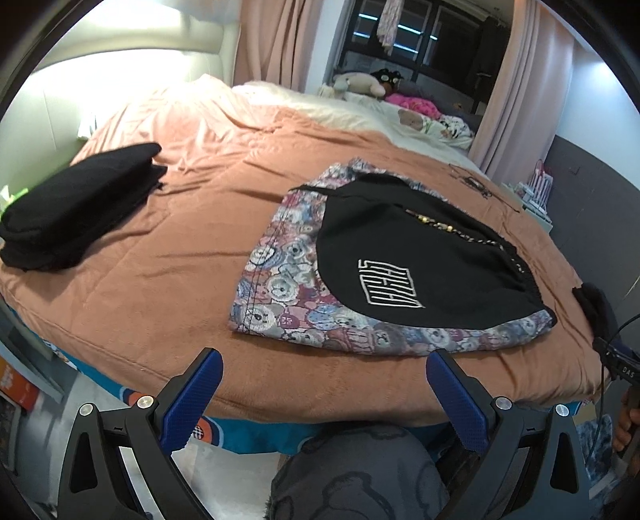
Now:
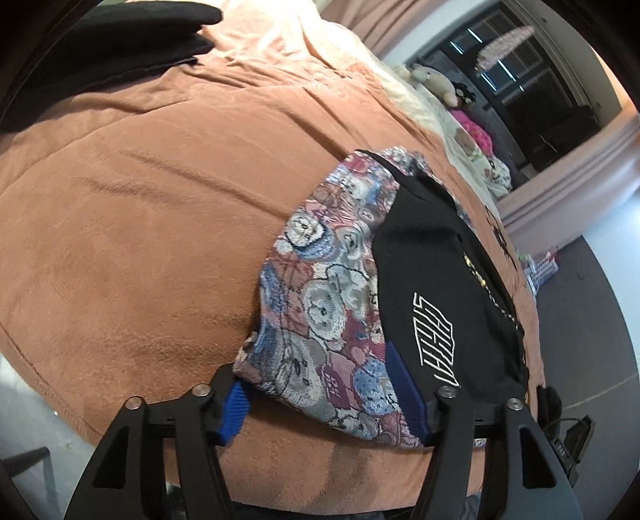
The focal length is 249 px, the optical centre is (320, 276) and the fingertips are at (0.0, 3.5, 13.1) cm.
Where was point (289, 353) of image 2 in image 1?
[250, 312]
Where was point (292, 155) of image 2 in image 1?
[248, 216]
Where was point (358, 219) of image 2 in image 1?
[299, 234]
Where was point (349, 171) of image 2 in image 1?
[286, 208]
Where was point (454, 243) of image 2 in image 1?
[394, 212]
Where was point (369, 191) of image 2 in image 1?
[303, 213]
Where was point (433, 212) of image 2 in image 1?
[361, 200]
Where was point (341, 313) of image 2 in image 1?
[294, 287]
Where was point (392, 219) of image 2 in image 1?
[327, 222]
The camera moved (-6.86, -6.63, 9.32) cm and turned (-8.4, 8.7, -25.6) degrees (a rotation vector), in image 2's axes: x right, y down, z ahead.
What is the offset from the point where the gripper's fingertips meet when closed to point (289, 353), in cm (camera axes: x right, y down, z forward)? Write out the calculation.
Same point in image 1: (250, 312)
Lens distortion: small
Without the rotation = (250, 312) rotated by (8.4, -8.7, 25.6) degrees = (207, 233)
Disparity in y = 233 - 353 = -120 px
Pixels from centre = 233 - 276 = -43 px
Depth = (focal length · move down - pixels from centre · move ahead) / disparity = (249 · (-6.63) - (-43) · 9.32) / (-120) = (-1650.87 - (-400.76)) / (-120) = -1250.11 / (-120) = 10.4 cm
Right of the camera ≈ -1.4 cm
Down from the camera ≈ 3.4 cm
From the fingertips = (right, down, depth) - fingertips = (-1.4, 3.4, 10.4) - (0.0, 3.5, 13.1) = (-1.4, -0.1, -2.7) cm
Would closing now pinch that exact spot? maybe
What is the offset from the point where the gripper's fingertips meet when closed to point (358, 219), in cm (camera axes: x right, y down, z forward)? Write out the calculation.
Same point in image 1: (299, 234)
Lens distortion: small
Without the rotation = (299, 234) rotated by (8.4, -8.7, 25.6) degrees = (290, 181)
Disparity in x = 290 - 358 = -68 px
Pixels from centre = 290 - 320 = -30 px
Depth = (focal length · move right - pixels from centre · move ahead) / disparity = (249 · (-6.86) - (-30) · 9.32) / (-68) = (-1708.14 - (-279.6)) / (-68) = -1428.54 / (-68) = 21.0 cm
Right of the camera ≈ 3.2 cm
Down from the camera ≈ -5.0 cm
From the fingertips = (right, down, depth) - fingertips = (3.2, -5.0, 21.0) - (0.0, 3.5, 13.1) = (3.2, -8.5, 7.9) cm
Would closing now pinch that exact spot? no
